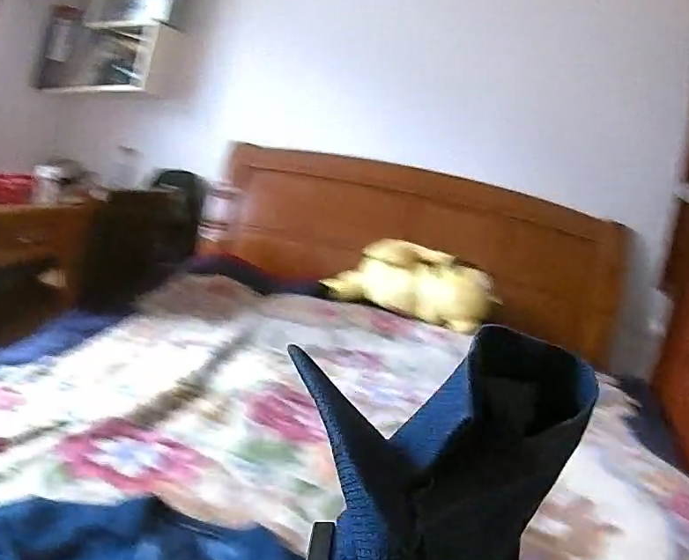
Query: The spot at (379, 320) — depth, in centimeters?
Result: 162.0
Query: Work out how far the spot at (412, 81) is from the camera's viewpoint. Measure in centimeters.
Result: 193.5
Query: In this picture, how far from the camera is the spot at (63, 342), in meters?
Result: 0.983
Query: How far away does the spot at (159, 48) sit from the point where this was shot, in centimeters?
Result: 195.1
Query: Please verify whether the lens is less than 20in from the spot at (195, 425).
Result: No
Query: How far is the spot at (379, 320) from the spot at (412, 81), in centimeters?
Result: 92.0
